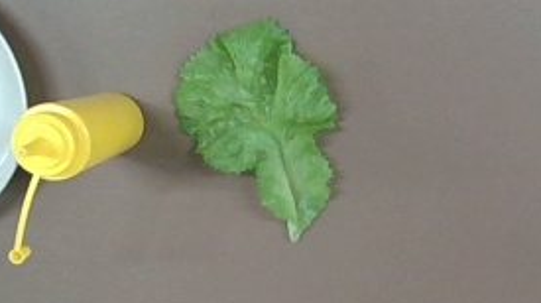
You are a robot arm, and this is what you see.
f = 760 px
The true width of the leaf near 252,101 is 14.0 centimeters.
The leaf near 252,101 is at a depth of 58.2 centimeters.
